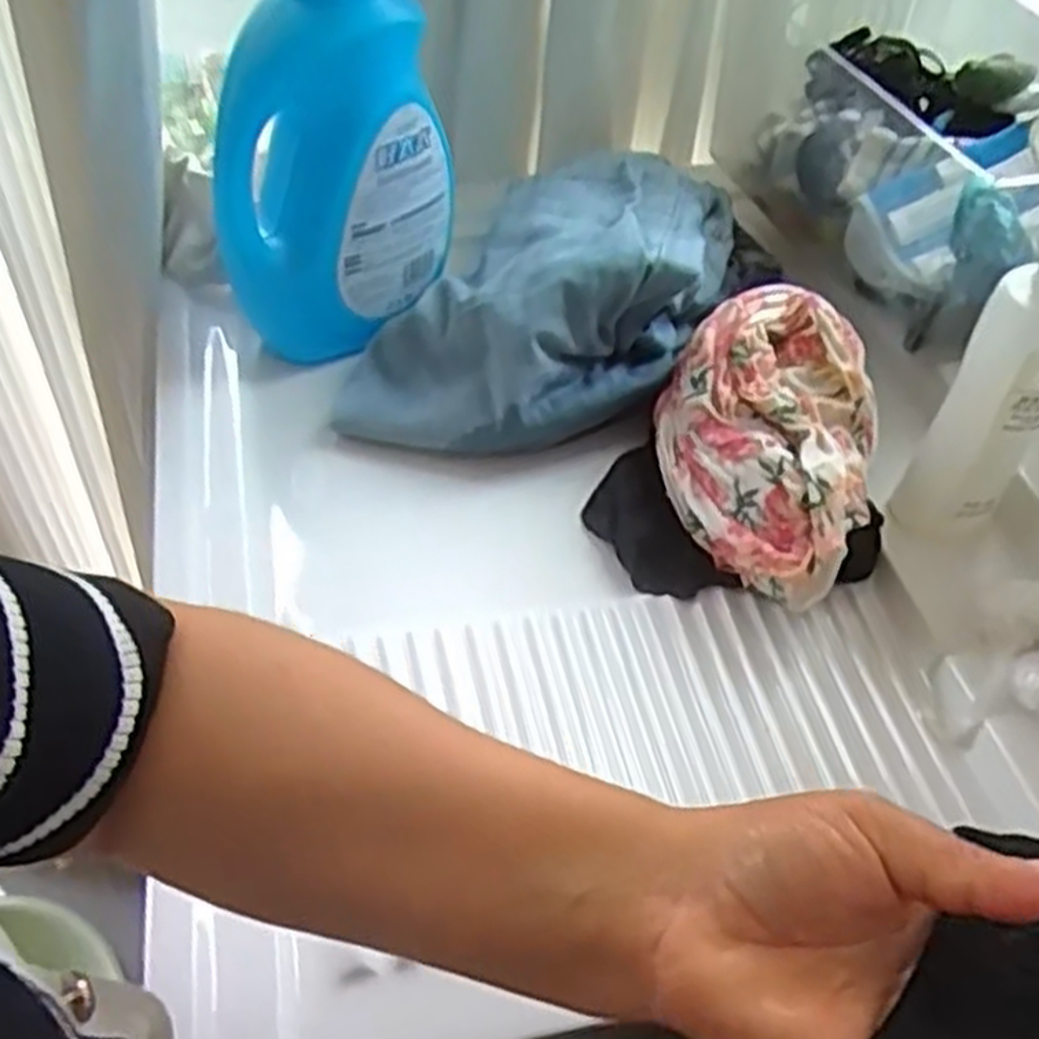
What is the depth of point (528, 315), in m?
0.67
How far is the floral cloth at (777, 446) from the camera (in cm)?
61.1
